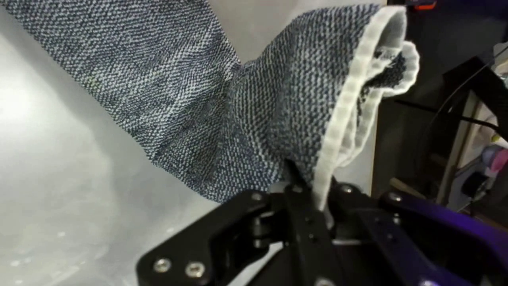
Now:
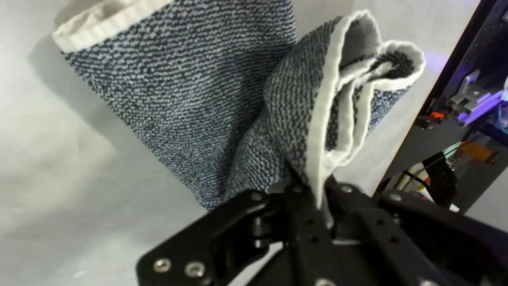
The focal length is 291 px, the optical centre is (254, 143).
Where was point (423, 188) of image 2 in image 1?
[498, 139]
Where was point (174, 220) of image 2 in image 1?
[89, 115]
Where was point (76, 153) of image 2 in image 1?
out of view
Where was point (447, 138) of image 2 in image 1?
[472, 34]
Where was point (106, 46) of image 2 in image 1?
out of view
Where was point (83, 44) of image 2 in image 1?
out of view
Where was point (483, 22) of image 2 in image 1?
out of view
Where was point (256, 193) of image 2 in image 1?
on the gripper
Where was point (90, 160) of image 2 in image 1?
out of view
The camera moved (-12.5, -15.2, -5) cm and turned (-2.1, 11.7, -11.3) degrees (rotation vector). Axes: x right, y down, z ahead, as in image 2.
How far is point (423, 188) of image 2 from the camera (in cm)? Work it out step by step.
In image 1: (498, 139)
Lens distortion: small
With the camera's turn undone = (498, 139) rotated by (2.1, -11.7, 11.3) degrees = (408, 166)
Parallax in y = 166 − 188 = -22 px
Pixels from centre = 166 − 143 = 23 px
Depth = (focal length × move down − pixels from centre × move ahead) / parallax = (291 × (-15.2) − 23 × (-5)) / (-22) = (-4423.2 − (-115)) / (-22) = -4308.2 / (-22) = 195.8 cm
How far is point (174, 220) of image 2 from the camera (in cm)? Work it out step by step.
In image 1: (89, 115)
Lens distortion: small
With the camera's turn undone = (89, 115) rotated by (2.1, -11.7, 11.3) degrees = (10, 56)
Parallax in x = 10 − 174 = -164 px
Pixels from centre = 10 − 254 = -244 px
Depth = (focal length × move right − pixels from centre × move ahead) / parallax = (291 × (-12.5) − (-244) × (-5)) / (-164) = (-3637.5 − 1220) / (-164) = -4857.5 / (-164) = 29.6 cm
